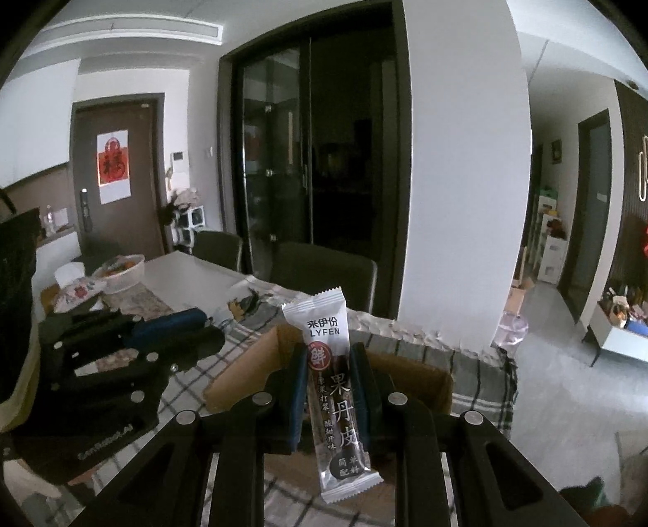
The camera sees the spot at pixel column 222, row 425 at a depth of 0.06m.
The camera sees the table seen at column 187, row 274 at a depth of 0.89m.
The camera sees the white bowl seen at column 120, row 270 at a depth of 0.76m.
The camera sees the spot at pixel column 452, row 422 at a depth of 0.06m.
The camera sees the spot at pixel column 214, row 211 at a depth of 2.07m.
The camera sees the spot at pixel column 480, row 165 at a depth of 0.95m.
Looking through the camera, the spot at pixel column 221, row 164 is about 1.86m away.
